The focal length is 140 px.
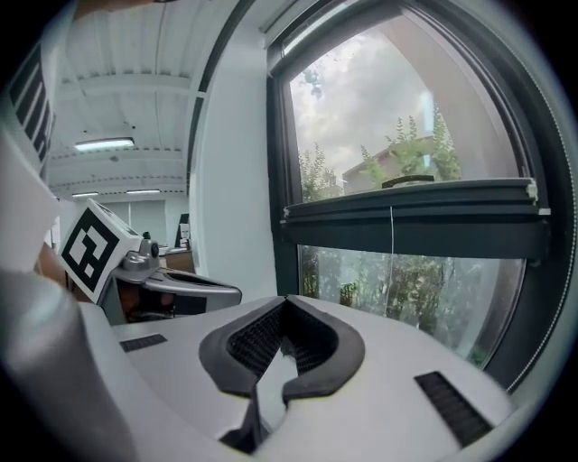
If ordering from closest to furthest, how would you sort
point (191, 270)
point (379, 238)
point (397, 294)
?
point (379, 238), point (397, 294), point (191, 270)

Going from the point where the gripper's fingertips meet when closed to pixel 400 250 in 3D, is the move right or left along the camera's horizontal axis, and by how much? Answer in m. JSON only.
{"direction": "right", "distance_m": 0.242}

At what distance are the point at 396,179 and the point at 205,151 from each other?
535mm

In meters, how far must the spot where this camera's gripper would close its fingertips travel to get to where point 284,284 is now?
0.46

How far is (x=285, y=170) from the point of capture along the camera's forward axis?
490 mm

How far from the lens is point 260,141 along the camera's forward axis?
47.3 centimetres

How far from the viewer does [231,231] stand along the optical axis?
0.41 metres

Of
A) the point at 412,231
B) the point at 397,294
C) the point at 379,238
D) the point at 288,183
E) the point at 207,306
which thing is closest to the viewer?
the point at 207,306

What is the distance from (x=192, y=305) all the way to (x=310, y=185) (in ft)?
1.63

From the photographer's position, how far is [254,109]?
0.45 metres

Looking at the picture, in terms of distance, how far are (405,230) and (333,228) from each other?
0.17 metres

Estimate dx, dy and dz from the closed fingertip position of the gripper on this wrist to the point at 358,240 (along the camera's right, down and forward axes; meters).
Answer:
(0.177, -0.027, 0.201)

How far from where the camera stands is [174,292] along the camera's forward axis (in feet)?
0.28

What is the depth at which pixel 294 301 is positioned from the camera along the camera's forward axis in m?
0.10

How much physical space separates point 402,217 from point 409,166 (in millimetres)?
144

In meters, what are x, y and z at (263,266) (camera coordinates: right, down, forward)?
(-0.085, 0.133, 0.477)

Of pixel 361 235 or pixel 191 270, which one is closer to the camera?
pixel 361 235

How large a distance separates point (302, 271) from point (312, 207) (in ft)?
1.03

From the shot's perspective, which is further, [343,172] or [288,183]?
[288,183]

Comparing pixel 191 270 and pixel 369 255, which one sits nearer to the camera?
pixel 369 255

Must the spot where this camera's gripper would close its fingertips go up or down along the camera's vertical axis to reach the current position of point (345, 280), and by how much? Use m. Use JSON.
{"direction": "down", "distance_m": 0.134}

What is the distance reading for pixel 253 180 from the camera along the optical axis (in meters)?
0.46

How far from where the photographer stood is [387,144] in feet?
0.90

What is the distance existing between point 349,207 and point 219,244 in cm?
37.2

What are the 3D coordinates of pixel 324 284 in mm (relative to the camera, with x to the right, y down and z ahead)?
(157, 231, 540)

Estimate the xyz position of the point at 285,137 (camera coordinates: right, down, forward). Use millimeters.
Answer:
(-5, -367, 487)

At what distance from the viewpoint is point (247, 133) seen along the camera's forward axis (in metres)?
0.44
